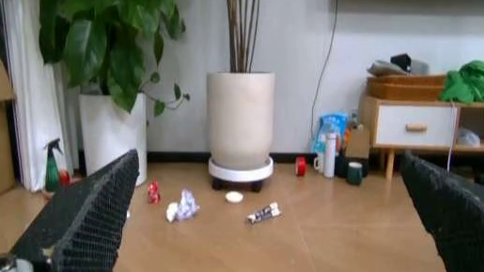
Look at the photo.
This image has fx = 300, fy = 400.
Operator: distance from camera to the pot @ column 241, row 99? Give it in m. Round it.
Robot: approximately 1.6 m
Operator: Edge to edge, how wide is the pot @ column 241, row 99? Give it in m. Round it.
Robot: approximately 0.4 m
